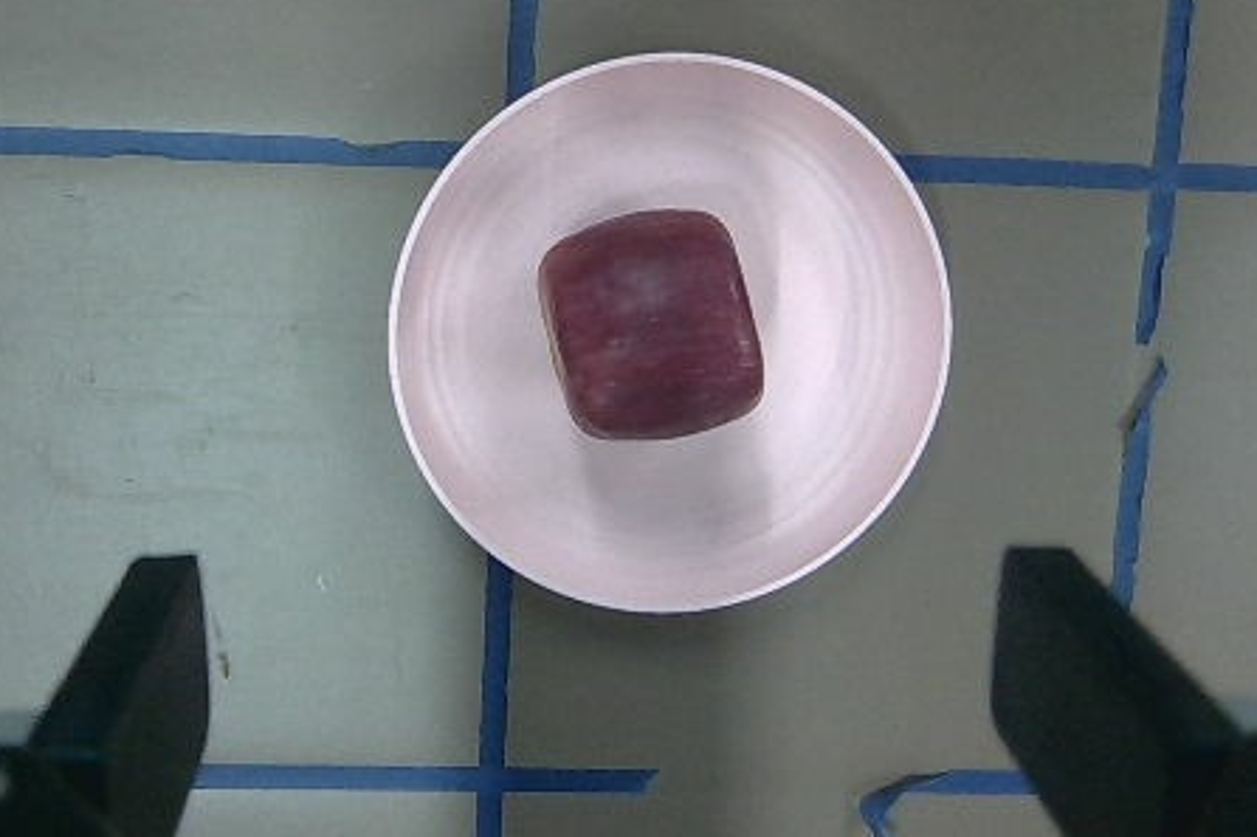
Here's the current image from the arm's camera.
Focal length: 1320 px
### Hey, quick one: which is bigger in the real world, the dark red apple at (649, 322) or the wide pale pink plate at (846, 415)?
The wide pale pink plate

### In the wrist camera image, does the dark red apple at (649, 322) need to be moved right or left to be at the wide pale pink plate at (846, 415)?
Right

